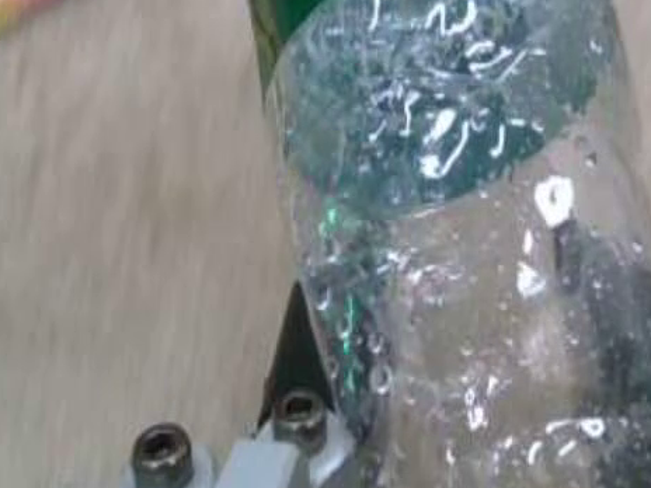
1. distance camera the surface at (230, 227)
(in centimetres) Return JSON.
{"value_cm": 21.2}
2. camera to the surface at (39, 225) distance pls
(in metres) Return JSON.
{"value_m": 0.210}
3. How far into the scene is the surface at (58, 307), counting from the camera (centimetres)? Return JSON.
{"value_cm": 19.7}
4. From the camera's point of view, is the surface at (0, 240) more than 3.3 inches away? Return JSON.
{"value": true}
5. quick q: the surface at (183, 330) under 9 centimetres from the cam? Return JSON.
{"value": false}
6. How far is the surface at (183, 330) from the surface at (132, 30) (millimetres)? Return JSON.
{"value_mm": 97}
